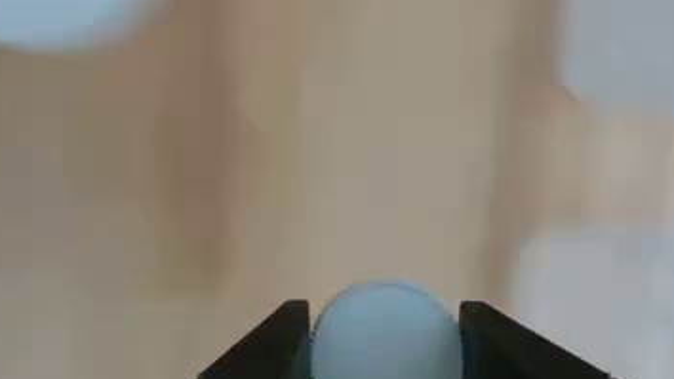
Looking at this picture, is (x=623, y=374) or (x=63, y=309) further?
(x=623, y=374)

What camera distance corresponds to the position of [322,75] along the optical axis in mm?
207

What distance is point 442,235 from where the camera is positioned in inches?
9.62

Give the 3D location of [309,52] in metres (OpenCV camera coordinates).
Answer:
(-0.009, -0.044, 0.204)

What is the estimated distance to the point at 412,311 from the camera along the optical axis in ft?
0.338

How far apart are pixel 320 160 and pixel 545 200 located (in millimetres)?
113

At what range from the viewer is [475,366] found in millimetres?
94

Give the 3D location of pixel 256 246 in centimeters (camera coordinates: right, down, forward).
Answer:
(-2.7, 1.9, 20.5)

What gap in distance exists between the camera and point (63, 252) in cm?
17.5

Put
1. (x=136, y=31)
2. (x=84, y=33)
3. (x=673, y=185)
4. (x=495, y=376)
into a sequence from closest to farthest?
(x=495, y=376) → (x=84, y=33) → (x=136, y=31) → (x=673, y=185)

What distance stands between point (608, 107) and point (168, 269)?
20.4cm

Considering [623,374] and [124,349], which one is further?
[623,374]

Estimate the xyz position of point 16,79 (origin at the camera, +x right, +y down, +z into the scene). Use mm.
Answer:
(-85, -29, 163)

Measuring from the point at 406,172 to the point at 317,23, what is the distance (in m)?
0.063

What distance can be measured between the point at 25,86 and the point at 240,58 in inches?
2.43

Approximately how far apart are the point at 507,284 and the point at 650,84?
0.118 metres

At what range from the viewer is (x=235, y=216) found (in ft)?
0.656

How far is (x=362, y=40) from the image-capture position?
21.3 centimetres

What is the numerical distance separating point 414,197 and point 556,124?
0.078 meters

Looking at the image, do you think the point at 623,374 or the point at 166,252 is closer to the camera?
the point at 166,252

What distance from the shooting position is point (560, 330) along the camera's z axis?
0.944 feet

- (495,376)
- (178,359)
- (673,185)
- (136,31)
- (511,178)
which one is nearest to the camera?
(495,376)

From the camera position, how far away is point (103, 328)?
0.605 feet
